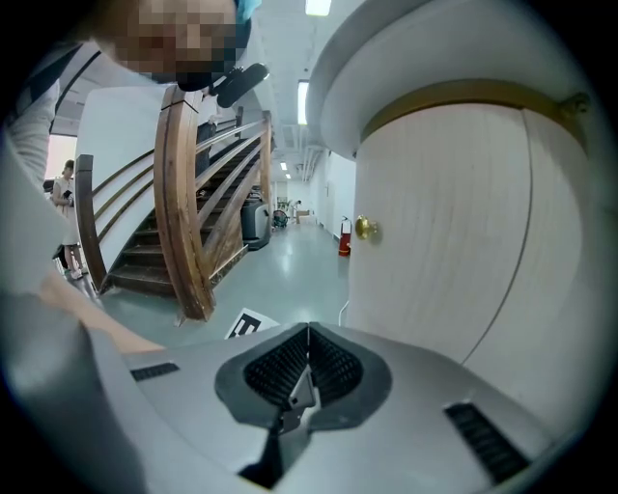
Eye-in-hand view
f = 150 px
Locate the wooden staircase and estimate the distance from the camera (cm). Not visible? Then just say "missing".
187,241, 57.7 cm
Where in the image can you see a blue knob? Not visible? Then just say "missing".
missing
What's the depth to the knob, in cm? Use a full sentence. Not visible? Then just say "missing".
From the viewpoint of this photo, the knob is 14.4 cm away.
